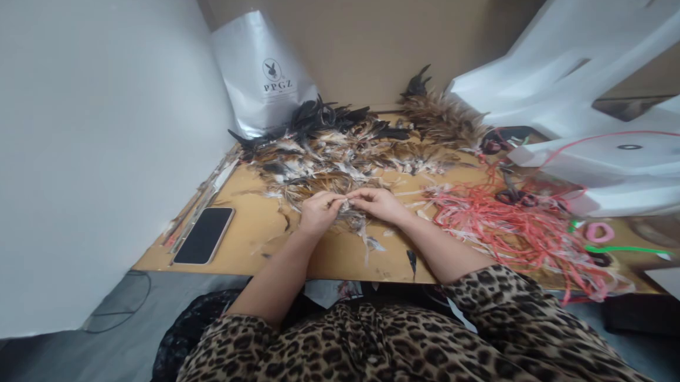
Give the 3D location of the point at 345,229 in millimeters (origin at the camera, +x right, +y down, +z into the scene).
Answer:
(10, 106, 386)

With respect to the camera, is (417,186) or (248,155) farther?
(248,155)

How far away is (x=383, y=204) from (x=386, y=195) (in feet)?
0.075

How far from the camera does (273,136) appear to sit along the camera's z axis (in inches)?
23.35

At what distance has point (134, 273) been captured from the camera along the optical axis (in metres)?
0.958

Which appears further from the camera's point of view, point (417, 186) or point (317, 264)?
point (417, 186)

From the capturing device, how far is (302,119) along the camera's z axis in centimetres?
57.9

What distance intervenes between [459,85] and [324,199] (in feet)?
2.417

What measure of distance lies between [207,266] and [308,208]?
0.253 metres

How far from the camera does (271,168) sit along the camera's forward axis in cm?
46.4

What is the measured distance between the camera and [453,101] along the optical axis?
2.029ft

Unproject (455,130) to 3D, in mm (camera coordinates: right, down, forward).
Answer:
(315, -224, 548)

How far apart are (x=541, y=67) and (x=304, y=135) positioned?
72.1 centimetres

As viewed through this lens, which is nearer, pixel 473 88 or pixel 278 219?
pixel 278 219

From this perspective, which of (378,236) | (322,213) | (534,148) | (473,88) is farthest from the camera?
(473,88)

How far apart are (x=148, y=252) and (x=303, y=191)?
0.380m

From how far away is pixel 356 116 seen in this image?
0.667 m

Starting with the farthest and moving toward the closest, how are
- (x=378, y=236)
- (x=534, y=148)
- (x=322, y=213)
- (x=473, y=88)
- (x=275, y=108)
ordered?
1. (x=473, y=88)
2. (x=275, y=108)
3. (x=534, y=148)
4. (x=378, y=236)
5. (x=322, y=213)

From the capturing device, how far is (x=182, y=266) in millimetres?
337

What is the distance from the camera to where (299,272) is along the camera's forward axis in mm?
299

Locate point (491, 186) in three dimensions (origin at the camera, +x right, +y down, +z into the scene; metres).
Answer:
(0.343, -0.012, 0.462)

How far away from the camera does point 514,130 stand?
0.591 metres

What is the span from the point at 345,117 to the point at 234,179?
459 mm
